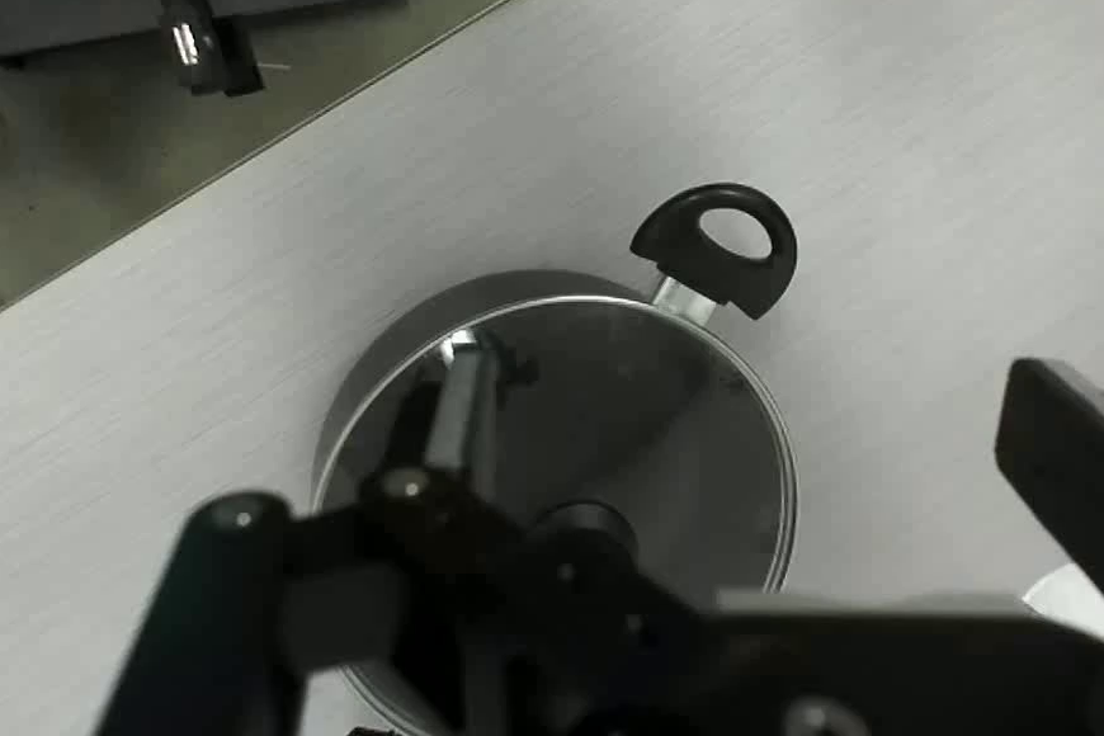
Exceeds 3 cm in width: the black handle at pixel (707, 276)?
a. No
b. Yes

b

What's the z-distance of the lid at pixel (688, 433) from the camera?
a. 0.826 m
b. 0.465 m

b

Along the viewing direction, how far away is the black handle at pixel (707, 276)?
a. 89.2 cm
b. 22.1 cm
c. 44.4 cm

c

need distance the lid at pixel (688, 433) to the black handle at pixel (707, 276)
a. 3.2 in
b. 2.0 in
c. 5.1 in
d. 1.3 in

a

